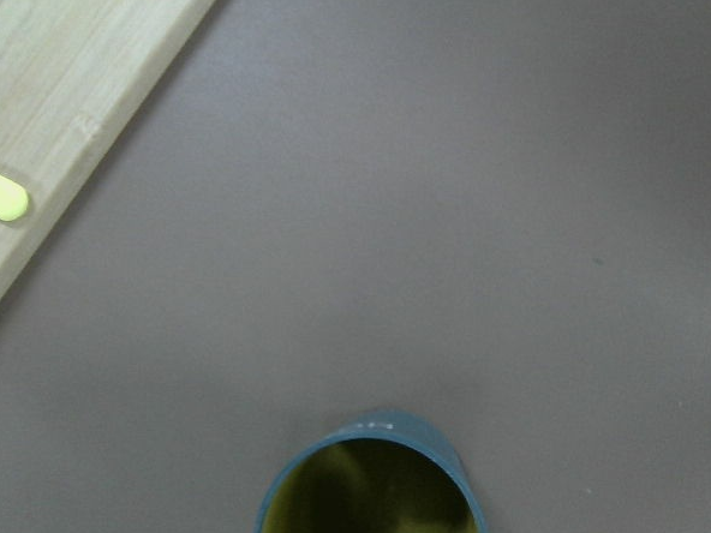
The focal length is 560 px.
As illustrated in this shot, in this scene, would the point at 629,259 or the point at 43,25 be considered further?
the point at 43,25

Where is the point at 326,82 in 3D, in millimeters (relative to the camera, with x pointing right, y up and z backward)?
(-17, 107, -322)

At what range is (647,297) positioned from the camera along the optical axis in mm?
283

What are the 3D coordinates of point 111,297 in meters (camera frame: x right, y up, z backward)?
(-0.142, -0.018, -0.323)

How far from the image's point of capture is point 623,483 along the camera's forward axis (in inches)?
10.75

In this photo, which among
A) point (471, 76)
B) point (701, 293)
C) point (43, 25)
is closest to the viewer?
point (701, 293)

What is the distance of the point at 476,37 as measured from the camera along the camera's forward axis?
12.34 inches

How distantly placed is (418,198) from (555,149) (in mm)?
78

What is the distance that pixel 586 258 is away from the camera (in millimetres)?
289

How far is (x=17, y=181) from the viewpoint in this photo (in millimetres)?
322

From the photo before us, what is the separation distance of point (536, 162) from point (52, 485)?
12.74 inches

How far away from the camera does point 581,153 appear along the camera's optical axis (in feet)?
0.974

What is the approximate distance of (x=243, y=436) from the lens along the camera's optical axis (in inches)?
11.89

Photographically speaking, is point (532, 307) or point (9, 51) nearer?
point (532, 307)

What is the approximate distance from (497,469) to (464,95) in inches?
7.94

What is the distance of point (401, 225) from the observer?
305mm

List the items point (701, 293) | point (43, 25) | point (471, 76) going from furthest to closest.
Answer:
point (43, 25) > point (471, 76) > point (701, 293)

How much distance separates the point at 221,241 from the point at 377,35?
150mm

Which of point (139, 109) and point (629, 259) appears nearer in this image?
point (629, 259)

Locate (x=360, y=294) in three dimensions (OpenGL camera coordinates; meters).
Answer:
(0.003, -0.015, -0.303)

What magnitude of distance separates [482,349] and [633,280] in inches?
3.35

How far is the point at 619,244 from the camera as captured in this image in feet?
0.945

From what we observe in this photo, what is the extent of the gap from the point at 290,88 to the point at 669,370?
0.255m
